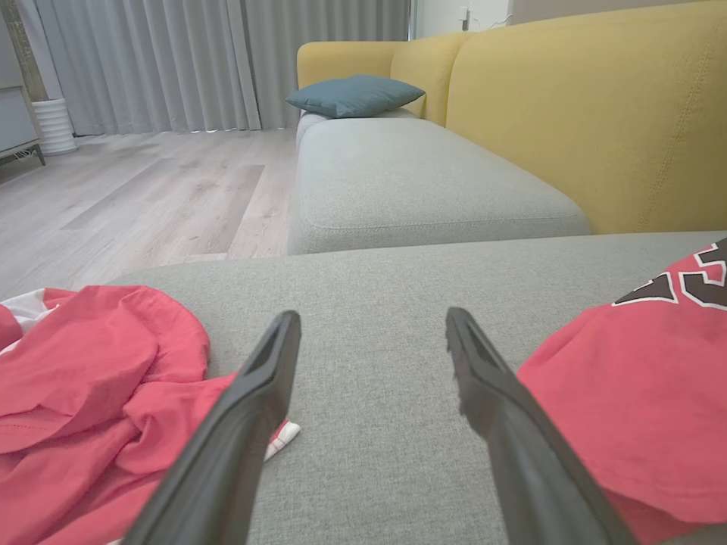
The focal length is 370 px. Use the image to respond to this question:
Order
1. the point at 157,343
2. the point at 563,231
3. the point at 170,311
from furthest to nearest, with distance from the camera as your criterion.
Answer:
the point at 563,231 > the point at 170,311 > the point at 157,343

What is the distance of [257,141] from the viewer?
3035mm

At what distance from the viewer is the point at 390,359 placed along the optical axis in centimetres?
27.7

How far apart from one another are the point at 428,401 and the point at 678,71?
2.206 feet

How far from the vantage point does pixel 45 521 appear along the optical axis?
167 millimetres

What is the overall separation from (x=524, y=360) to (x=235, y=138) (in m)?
3.332

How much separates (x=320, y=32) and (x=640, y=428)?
3.801 metres

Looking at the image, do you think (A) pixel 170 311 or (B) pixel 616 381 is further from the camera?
(A) pixel 170 311

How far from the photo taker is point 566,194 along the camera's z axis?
31.63 inches

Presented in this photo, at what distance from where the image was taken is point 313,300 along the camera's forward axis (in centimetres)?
35.4

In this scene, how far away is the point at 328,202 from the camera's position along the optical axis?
0.685 metres

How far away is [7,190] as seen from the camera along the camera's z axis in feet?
6.467

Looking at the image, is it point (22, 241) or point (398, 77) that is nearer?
point (22, 241)

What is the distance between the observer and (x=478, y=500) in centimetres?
18.9

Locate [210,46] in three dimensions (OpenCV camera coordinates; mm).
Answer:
(-1306, -1928, 3199)

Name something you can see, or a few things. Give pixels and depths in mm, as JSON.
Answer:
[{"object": "curtains", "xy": [189, 61], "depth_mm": 3234}]

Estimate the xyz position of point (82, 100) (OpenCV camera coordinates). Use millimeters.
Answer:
(-2466, -1517, 3259)

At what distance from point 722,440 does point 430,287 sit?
0.237 m
